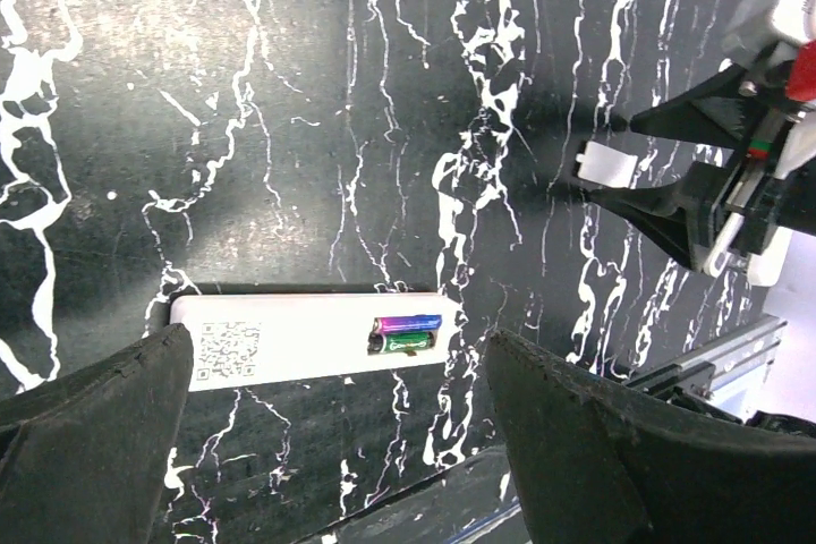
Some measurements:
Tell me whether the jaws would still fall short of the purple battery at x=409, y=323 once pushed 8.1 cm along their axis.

no

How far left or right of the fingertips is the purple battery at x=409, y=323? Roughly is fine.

Just about 0.03 m to the right.

